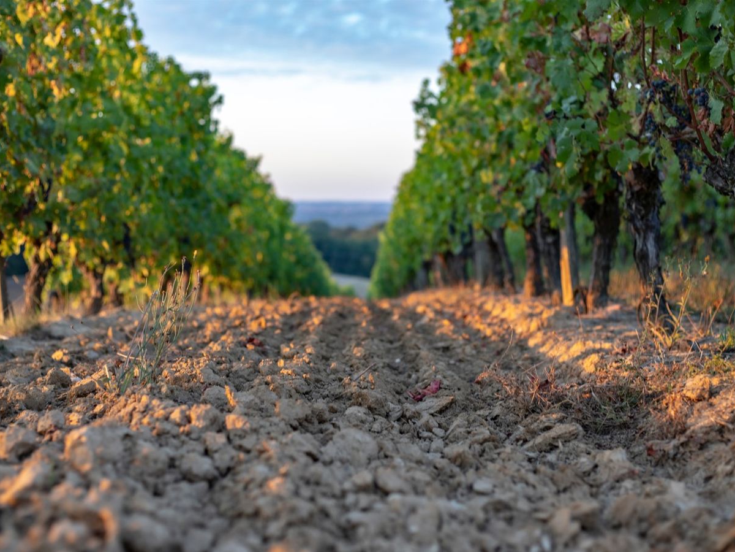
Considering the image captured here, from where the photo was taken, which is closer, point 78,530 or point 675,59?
point 78,530

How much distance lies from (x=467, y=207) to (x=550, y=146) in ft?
17.4

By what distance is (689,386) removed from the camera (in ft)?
15.4

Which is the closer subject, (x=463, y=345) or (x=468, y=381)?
(x=468, y=381)

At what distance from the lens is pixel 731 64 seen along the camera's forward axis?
15.8ft

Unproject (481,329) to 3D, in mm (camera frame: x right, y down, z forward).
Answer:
(1467, 681, 9412)

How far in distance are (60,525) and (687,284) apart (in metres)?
5.21

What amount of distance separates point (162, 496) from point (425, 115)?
13852 millimetres

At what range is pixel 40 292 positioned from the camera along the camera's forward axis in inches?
436

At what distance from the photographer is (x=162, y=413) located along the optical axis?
12.7ft

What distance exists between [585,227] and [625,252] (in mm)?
4127

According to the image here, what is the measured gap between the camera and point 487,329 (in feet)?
29.9

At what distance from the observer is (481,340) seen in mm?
8534

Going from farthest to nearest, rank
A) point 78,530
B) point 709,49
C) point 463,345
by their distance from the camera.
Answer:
point 463,345 > point 709,49 > point 78,530

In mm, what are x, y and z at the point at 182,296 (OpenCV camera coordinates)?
(-1338, 149, 5265)

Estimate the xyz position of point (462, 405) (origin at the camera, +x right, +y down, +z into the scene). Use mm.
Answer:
(690, 939, 5307)

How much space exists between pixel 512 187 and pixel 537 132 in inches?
120

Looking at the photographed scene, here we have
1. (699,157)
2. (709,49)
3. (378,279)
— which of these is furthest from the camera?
(378,279)

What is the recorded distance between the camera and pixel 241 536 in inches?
110

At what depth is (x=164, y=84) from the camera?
16.4 meters

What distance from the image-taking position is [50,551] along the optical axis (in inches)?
93.9

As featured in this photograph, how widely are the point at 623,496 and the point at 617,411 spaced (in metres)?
1.68

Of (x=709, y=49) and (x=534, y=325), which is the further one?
(x=534, y=325)
